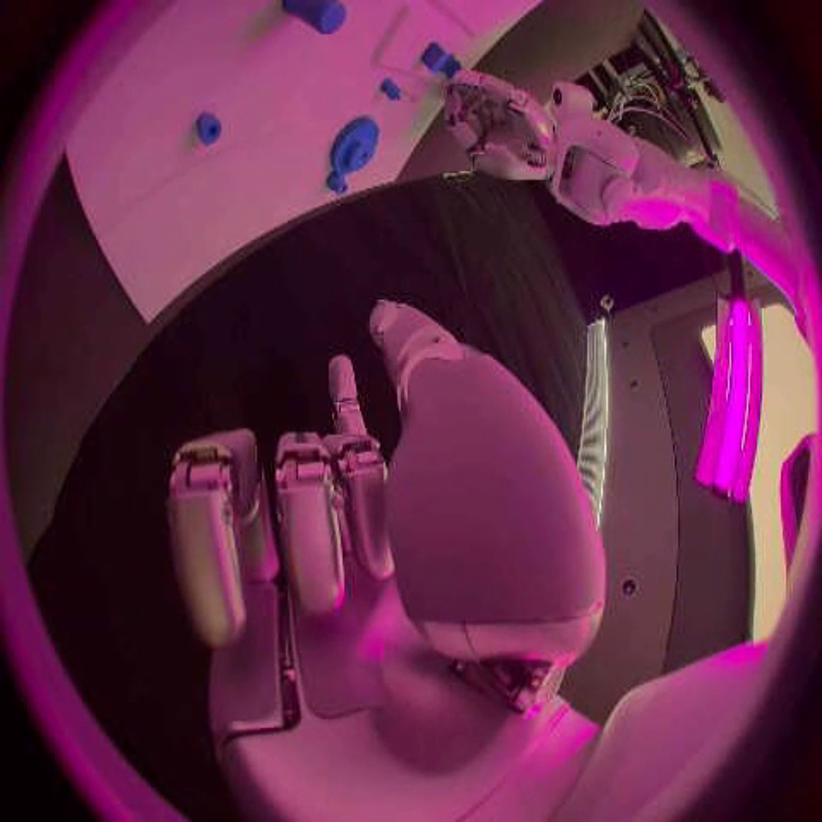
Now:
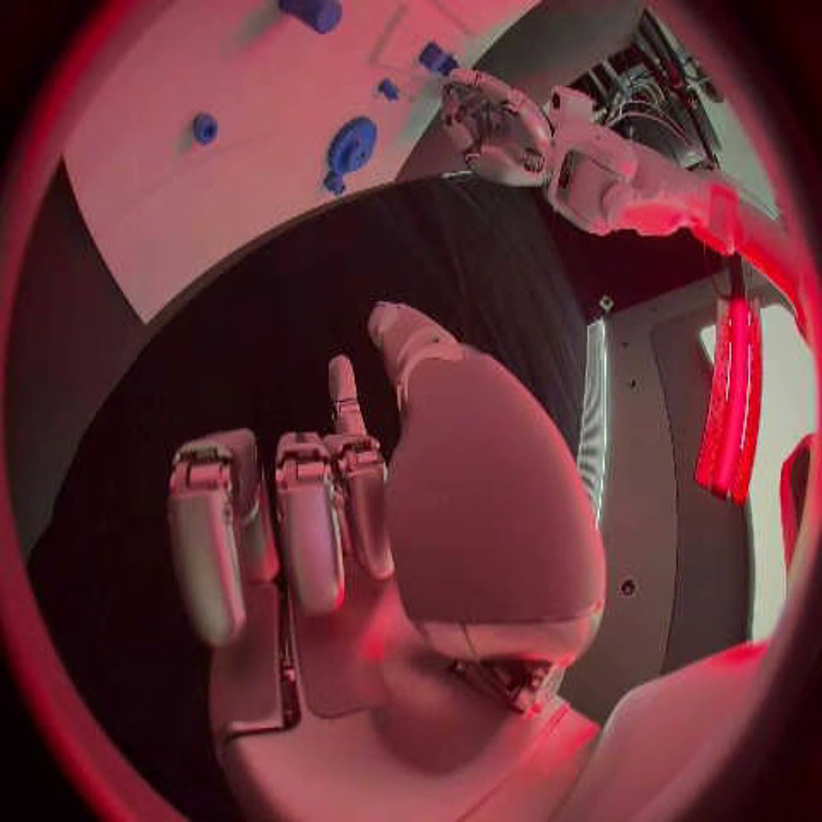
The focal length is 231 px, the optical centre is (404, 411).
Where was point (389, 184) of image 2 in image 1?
[390, 183]
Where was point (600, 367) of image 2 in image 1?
[600, 367]
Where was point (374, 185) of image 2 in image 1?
[374, 185]
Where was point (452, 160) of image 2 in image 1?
[455, 158]
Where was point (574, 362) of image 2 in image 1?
[575, 361]
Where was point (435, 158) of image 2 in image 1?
[437, 158]
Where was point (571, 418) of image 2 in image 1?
[571, 418]
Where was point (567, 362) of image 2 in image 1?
[568, 361]
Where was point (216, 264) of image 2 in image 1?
[218, 264]
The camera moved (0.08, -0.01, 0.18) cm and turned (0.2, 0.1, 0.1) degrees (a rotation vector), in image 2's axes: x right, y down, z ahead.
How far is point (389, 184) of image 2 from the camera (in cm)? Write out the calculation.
Match in image 1: (390, 183)
Lens distortion: small
With the camera's turn undone = (390, 183) rotated by (-0.2, -0.1, -0.1) degrees = (389, 185)
Parallax in y = 185 - 184 = 1 px, too small to triangulate
Estimated depth ~ 32.3 cm
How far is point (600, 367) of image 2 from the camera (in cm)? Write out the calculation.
Match in image 1: (600, 367)
Lens distortion: too large to triangulate
Estimated depth ~ 167.5 cm
